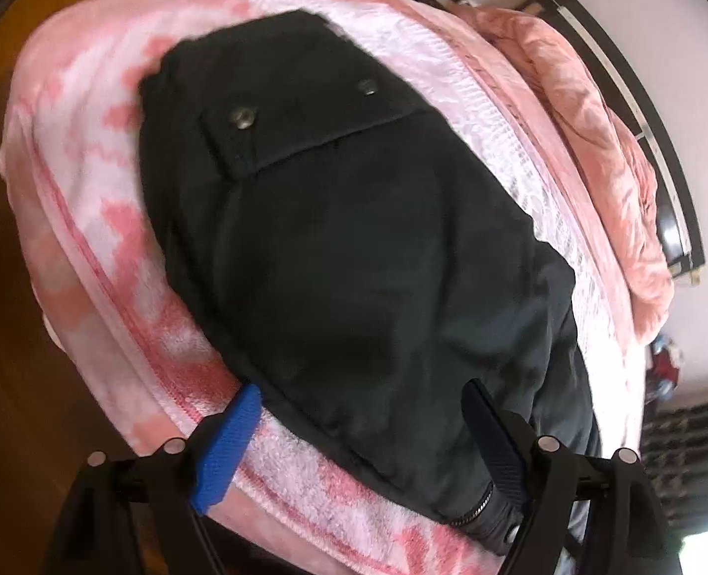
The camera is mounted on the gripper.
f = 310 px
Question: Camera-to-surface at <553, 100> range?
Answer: approximately 68.6 cm

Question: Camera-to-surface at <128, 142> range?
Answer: approximately 11.3 cm

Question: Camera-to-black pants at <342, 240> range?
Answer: approximately 13.2 cm

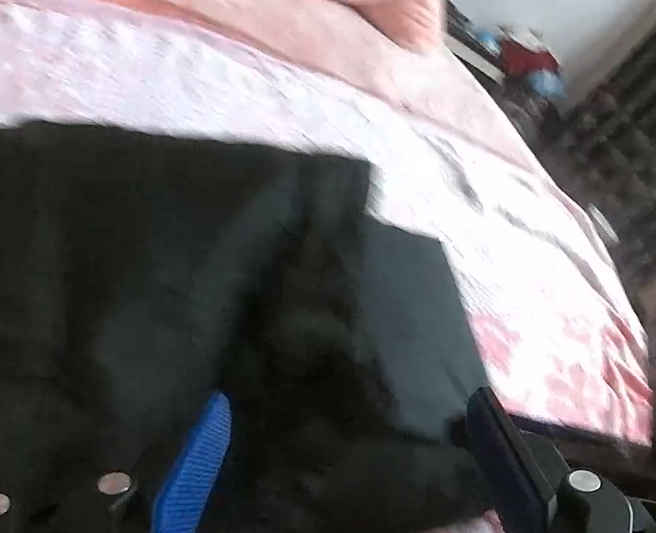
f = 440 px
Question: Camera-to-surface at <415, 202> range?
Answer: approximately 49.3 cm

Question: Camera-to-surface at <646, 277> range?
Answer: approximately 201.3 cm

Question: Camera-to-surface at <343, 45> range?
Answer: approximately 72.3 cm

